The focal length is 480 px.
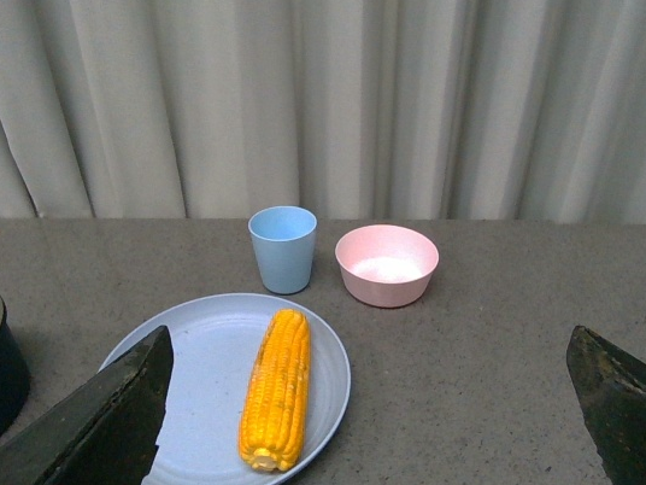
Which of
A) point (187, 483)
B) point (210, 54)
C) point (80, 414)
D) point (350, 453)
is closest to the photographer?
point (80, 414)

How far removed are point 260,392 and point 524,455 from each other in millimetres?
217

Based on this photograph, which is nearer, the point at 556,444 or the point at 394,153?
the point at 556,444

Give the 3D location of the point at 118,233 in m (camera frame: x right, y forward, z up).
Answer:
(-0.292, 0.683, 0.013)

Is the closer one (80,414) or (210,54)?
(80,414)

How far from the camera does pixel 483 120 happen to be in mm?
666

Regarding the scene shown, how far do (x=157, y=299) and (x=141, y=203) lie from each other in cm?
20.7

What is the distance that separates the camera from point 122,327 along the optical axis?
0.519m

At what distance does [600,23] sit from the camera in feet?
1.921

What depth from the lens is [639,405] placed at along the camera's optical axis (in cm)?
8.0

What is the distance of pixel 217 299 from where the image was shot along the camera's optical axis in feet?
1.689

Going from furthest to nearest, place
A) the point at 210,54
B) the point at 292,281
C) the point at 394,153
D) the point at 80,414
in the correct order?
the point at 394,153 > the point at 210,54 > the point at 292,281 > the point at 80,414

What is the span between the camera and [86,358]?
48.2cm

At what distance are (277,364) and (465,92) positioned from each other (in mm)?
466

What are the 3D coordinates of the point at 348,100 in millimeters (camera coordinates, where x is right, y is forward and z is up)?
(34, 634, 188)

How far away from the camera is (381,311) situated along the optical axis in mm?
538

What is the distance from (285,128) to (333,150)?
0.075 meters

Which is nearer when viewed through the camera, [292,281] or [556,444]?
[556,444]

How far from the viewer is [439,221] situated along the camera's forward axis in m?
0.719

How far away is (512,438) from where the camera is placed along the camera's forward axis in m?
0.400

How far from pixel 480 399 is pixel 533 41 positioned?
17.30 inches

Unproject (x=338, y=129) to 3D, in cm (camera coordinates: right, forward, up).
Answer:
(2.1, 65.9, 15.5)

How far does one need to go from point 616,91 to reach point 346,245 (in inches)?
15.79
